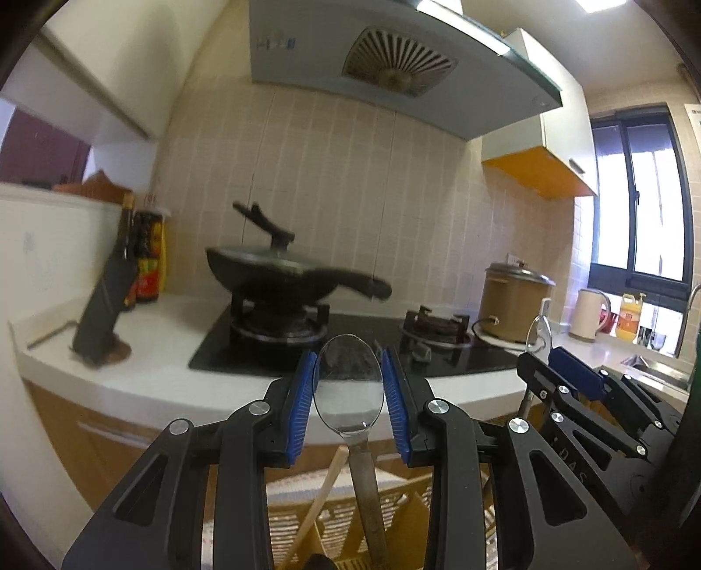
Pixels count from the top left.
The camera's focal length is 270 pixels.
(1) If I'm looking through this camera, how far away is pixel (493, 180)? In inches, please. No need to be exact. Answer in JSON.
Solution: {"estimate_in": 40}
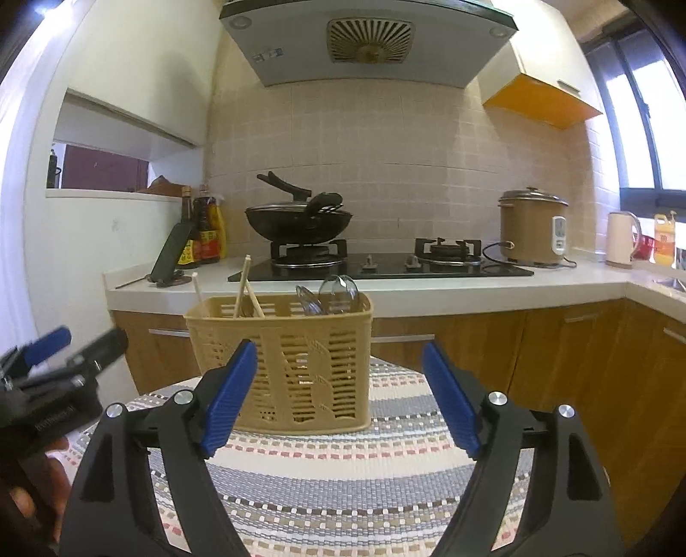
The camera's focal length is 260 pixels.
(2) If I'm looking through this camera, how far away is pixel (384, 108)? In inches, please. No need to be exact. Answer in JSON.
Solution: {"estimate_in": 36}
